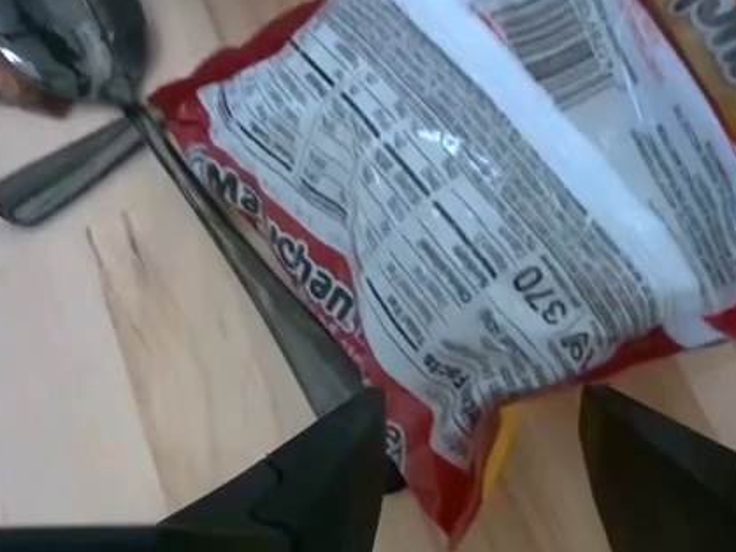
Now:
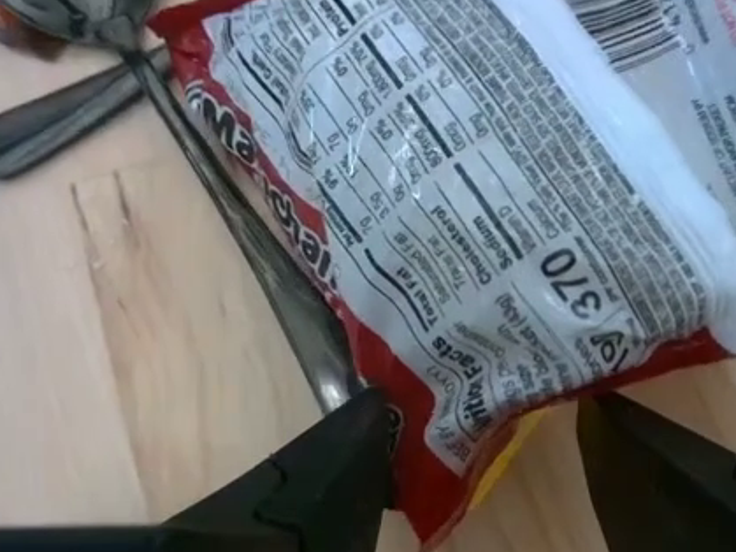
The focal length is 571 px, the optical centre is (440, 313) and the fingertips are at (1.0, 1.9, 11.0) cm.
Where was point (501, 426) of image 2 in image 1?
[490, 421]
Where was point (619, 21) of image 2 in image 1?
[561, 68]
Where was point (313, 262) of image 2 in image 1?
[320, 298]
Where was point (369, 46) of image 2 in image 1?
[349, 102]
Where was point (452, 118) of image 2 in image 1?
[426, 162]
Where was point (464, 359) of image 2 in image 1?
[452, 372]
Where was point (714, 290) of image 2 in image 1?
[660, 291]
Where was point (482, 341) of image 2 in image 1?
[467, 353]
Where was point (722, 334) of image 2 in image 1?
[673, 330]
